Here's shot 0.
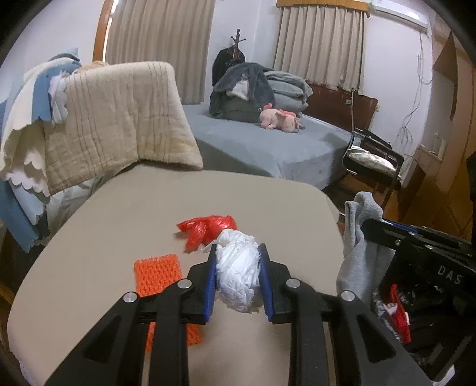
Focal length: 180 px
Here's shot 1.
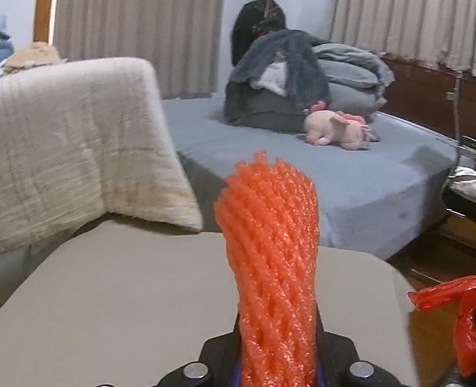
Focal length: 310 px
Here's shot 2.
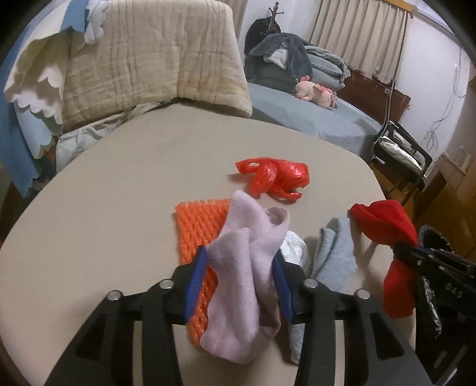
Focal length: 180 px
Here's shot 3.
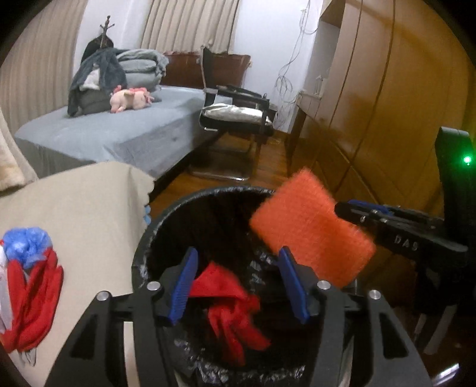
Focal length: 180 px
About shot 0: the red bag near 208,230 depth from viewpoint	26.9cm
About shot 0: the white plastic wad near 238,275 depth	9.1cm
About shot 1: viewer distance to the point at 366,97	135.4cm
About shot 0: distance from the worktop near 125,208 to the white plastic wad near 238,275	32.5cm
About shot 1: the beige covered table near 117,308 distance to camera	36.7cm
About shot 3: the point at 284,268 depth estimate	9.8cm
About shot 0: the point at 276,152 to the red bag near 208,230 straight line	59.8cm
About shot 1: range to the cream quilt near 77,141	44.1cm
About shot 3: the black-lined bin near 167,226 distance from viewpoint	25.4cm
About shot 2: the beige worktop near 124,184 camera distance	19.0cm
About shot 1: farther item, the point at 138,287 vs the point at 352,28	the point at 352,28
